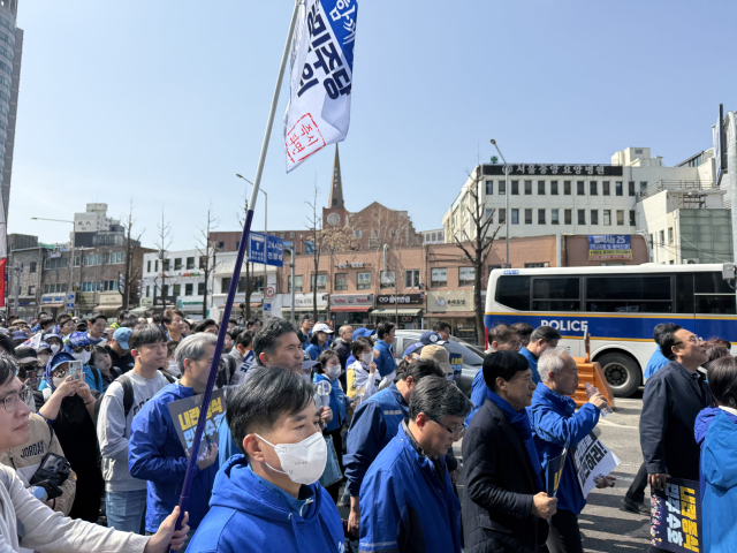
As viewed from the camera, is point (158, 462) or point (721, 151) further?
point (721, 151)

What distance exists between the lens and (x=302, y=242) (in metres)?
72.1

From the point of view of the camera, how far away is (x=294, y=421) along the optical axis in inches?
71.0

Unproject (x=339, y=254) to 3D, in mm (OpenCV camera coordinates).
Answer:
(-2599, -1988, 45406)

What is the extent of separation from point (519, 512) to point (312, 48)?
3557 mm

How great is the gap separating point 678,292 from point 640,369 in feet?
7.88

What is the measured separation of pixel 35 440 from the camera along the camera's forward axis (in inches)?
123

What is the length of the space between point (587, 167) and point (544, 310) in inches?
1960

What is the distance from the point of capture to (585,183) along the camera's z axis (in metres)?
59.4

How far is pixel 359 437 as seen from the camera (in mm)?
3551

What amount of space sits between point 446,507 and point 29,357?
12.5 ft

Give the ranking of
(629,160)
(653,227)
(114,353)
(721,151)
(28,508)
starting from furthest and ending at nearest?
(629,160) → (653,227) → (721,151) → (114,353) → (28,508)

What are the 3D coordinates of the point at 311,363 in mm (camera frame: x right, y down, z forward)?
(-554, 845, 4984)

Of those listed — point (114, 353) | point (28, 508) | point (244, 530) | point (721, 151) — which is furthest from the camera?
point (721, 151)

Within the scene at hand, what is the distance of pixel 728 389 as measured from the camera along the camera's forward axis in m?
3.04

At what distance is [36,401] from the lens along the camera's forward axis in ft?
14.5

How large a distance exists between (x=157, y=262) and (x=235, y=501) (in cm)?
6168

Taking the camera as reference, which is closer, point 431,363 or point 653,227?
point 431,363

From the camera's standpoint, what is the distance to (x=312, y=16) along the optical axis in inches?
158

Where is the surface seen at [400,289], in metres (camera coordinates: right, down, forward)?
(2.62, 1.09, 42.38)

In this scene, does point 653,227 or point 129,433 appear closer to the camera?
point 129,433

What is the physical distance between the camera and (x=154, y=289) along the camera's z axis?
5559cm

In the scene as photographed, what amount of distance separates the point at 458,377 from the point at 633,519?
440 centimetres
